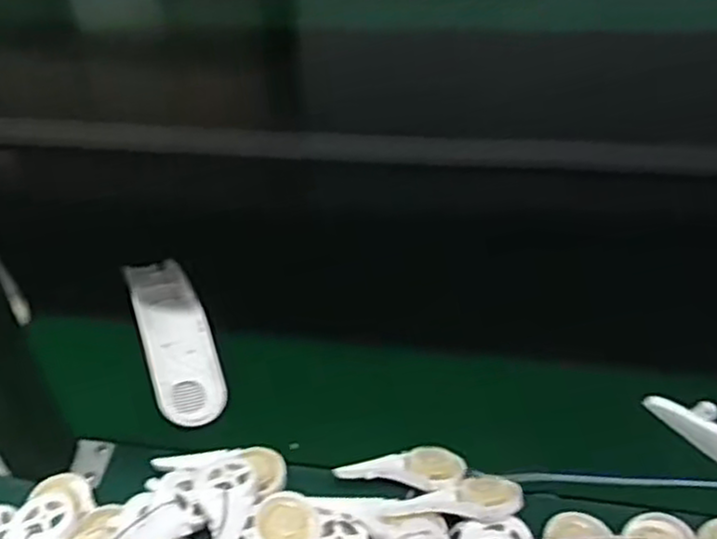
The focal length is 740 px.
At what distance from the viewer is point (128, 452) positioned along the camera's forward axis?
0.547 meters

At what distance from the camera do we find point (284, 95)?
1503 mm

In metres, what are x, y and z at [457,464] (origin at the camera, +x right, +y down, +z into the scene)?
(0.070, 0.142, 0.530)

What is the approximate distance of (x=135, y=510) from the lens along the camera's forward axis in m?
0.475

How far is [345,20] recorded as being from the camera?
1.367m

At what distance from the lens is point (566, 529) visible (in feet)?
1.567

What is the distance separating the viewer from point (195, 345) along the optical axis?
607 mm

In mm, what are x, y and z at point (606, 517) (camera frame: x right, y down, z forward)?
(168, 170, 500)

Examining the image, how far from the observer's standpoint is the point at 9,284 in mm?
674

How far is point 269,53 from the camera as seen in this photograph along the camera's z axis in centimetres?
148.5

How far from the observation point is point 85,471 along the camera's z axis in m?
0.527
